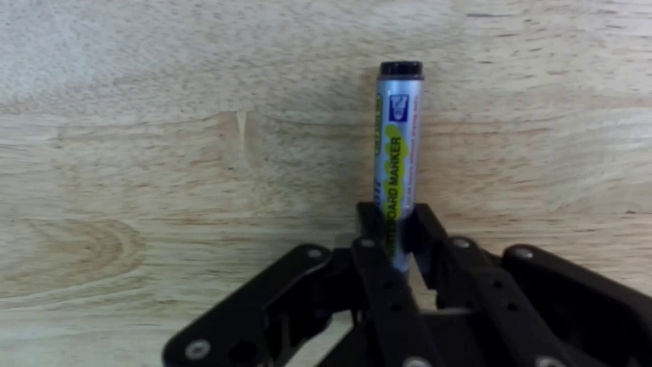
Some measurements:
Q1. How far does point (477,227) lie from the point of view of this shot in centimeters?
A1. Close to 18.5 centimeters.

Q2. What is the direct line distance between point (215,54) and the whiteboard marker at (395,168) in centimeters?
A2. It comes to 9.1 centimeters.

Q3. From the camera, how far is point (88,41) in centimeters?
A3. It's roughly 15.9 centimeters from the lens.

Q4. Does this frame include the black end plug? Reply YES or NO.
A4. YES

